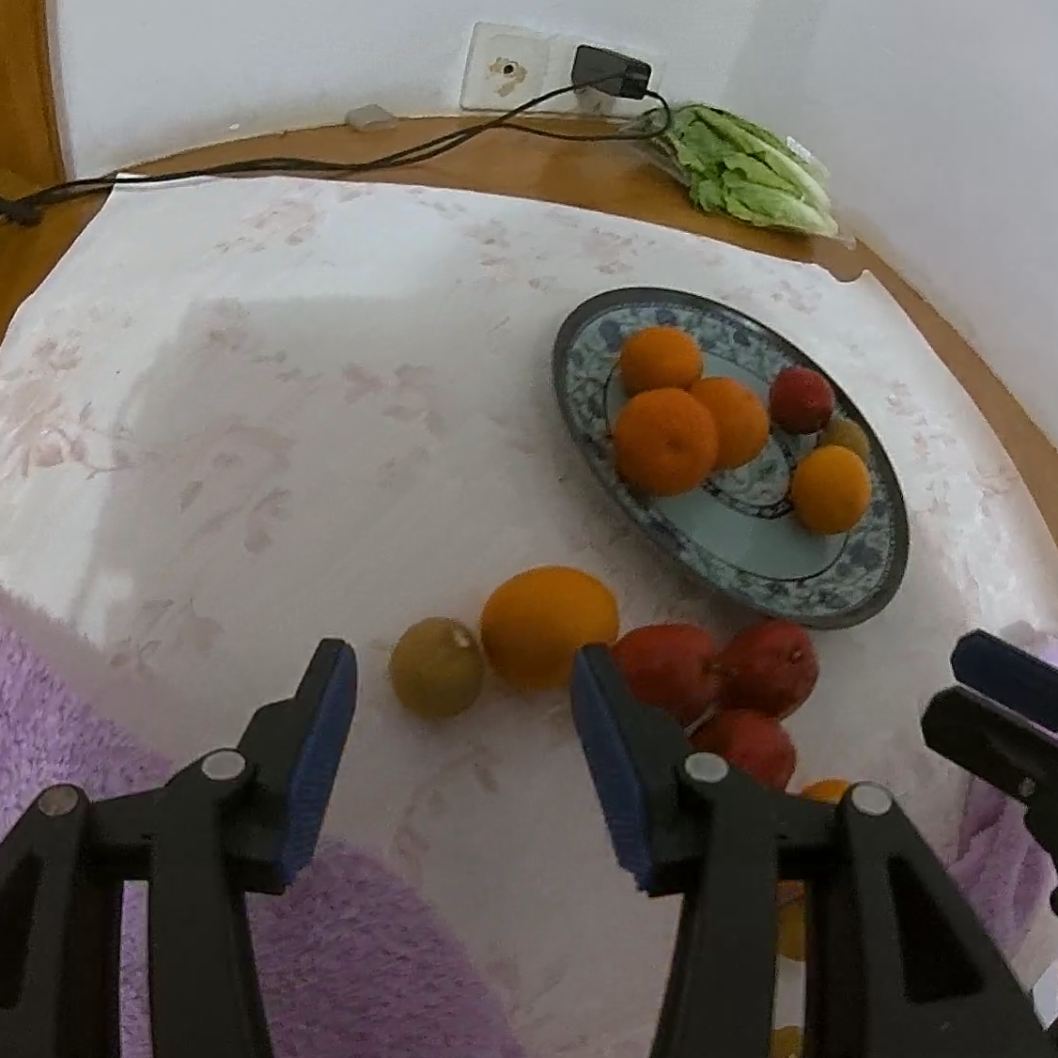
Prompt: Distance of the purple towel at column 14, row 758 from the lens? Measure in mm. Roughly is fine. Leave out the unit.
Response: 93

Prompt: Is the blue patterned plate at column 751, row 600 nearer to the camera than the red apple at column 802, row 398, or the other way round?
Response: blue patterned plate

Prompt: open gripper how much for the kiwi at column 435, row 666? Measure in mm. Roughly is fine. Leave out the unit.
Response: 23

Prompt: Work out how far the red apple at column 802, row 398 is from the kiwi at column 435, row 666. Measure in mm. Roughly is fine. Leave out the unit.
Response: 198

